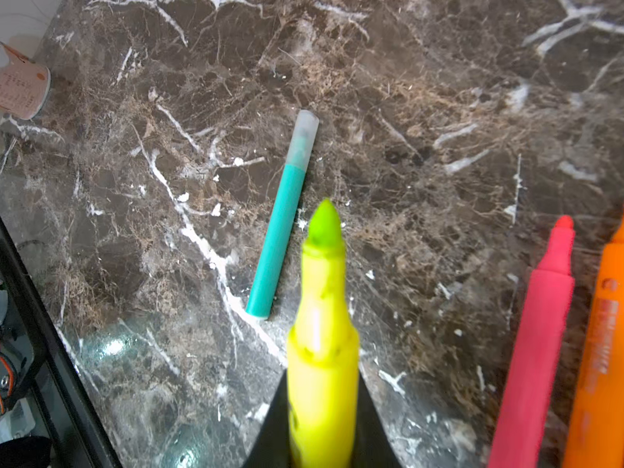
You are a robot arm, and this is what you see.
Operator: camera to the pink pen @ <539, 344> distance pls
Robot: 10.9 cm.
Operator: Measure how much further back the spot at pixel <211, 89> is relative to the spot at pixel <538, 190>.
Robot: 10.6 cm.
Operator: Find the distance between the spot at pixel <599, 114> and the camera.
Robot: 12.1 cm.
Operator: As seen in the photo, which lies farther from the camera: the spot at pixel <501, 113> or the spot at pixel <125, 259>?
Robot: The spot at pixel <125, 259>.
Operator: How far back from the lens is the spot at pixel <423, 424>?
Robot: 13.1 cm.
